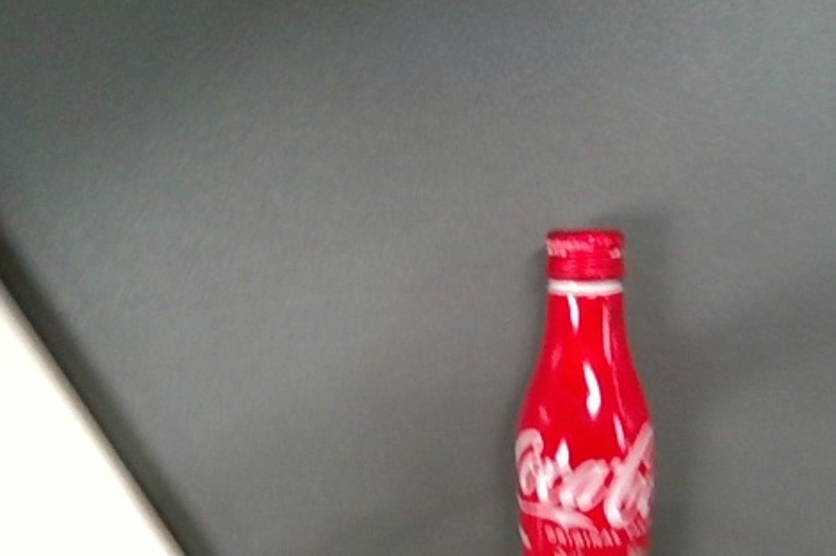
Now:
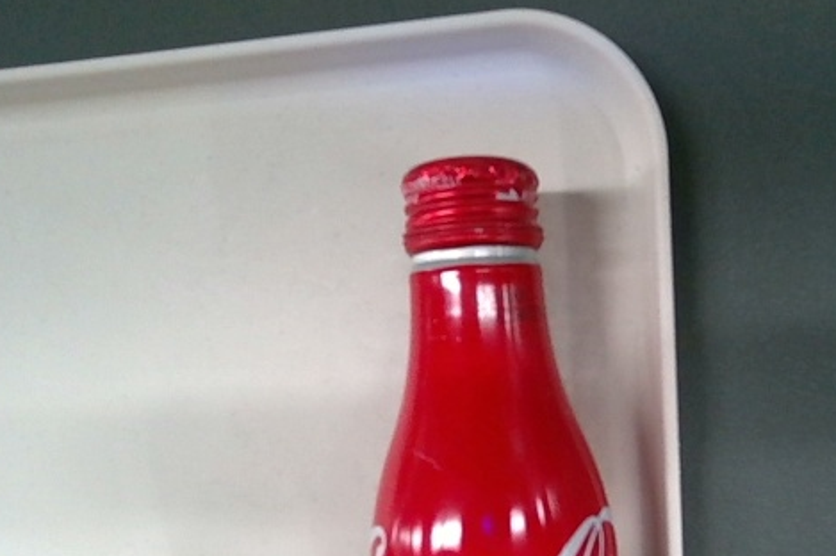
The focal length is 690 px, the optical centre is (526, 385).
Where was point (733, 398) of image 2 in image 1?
[55, 315]
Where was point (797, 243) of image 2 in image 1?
[36, 215]
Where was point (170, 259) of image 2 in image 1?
out of view
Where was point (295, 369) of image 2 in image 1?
out of view
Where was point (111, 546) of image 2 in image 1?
out of view
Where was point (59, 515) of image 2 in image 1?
out of view
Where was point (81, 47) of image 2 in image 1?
out of view
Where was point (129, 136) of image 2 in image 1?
out of view
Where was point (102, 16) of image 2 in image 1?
out of view
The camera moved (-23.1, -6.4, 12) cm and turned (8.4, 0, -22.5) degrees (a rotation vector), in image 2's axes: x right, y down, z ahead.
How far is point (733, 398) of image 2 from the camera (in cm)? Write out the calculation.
In image 1: (55, 315)
Lens distortion: small
With the camera's turn undone = (55, 315) rotated by (-8.4, 0, 22.5) degrees = (108, 243)
Disparity in x = 108 - 733 = -625 px
Pixels from centre = 108 - 526 = -418 px
Depth = (focal length * move right - pixels from centre * move ahead) / disparity = (690 * (-23.1) - (-418) * 12) / (-625) = (-15939 - (-5016)) / (-625) = -10923 / (-625) = 17.5 cm
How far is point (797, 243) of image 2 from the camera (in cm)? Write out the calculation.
In image 1: (36, 215)
Lens distortion: small
With the camera's turn undone = (36, 215) rotated by (-8.4, 0, 22.5) degrees = (136, 152)
Disparity in x = 136 - 797 = -661 px
Pixels from centre = 136 - 526 = -390 px
Depth = (focal length * move right - pixels from centre * move ahead) / disparity = (690 * (-23.1) - (-390) * 12) / (-661) = (-15939 - (-4680)) / (-661) = -11259 / (-661) = 17.0 cm
